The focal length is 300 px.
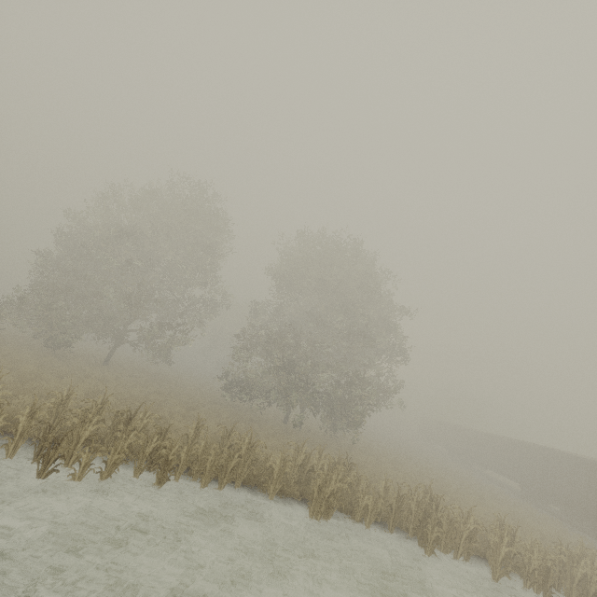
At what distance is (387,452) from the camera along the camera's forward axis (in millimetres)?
30297

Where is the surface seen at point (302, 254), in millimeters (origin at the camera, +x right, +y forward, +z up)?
(364, 25891, 3843)

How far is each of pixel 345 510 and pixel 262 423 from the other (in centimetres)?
1235

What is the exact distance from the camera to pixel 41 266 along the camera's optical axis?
74.9ft

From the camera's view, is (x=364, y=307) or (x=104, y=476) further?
(x=364, y=307)

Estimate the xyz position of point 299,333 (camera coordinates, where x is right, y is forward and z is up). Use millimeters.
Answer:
(115, 24625, -2886)

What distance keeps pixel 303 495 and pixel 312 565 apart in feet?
12.8

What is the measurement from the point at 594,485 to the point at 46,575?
97.1 ft

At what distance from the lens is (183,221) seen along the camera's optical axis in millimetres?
24547

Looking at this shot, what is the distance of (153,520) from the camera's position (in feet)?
25.8

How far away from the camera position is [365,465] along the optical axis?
65.4 ft

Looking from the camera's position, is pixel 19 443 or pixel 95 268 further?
pixel 95 268

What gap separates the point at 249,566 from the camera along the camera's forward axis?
742 centimetres

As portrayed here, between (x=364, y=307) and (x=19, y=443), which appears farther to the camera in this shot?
(x=364, y=307)

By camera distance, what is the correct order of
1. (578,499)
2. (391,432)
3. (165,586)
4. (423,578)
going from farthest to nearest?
(391,432)
(578,499)
(423,578)
(165,586)

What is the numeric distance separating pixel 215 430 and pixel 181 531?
8669 mm

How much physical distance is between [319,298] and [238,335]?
7.60 meters

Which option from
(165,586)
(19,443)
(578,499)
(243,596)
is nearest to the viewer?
(165,586)

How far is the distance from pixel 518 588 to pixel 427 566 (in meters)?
3.67

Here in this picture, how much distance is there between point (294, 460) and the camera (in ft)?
41.2

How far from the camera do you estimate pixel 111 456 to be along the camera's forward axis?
28.3ft

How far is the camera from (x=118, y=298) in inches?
939

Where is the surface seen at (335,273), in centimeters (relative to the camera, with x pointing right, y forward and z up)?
(315, 2553, 211)
